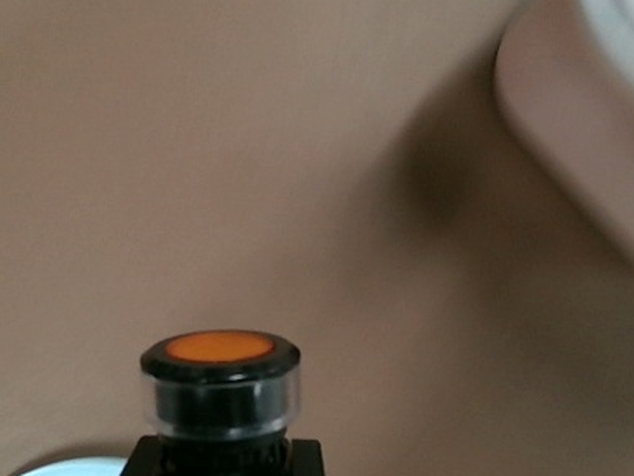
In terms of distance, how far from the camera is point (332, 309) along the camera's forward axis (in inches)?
14.55

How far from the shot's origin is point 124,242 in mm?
354

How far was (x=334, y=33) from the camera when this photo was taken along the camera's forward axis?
38.6 cm

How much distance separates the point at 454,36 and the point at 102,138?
0.219 meters

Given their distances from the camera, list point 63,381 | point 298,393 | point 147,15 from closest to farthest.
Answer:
point 298,393 → point 63,381 → point 147,15

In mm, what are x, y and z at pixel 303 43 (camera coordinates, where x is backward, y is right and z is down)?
(-382, -9, -115)

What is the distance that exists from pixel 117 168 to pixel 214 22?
4.09 inches

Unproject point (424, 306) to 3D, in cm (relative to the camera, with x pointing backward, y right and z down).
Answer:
(-37.8, 6.2, 4.0)

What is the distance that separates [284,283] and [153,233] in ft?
0.263

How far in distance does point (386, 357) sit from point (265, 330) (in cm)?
7.2

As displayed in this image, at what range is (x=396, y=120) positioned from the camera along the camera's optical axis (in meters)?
0.387

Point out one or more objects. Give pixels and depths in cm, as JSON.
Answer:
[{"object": "switch", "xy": [219, 376], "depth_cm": 12.4}]

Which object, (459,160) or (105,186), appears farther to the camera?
(459,160)

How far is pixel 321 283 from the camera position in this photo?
1.214 feet

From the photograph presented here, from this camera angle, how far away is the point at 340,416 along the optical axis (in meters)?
0.364

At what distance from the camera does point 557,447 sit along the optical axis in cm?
38.3

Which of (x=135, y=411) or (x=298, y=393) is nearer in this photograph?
(x=298, y=393)

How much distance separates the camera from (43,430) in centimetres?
33.7
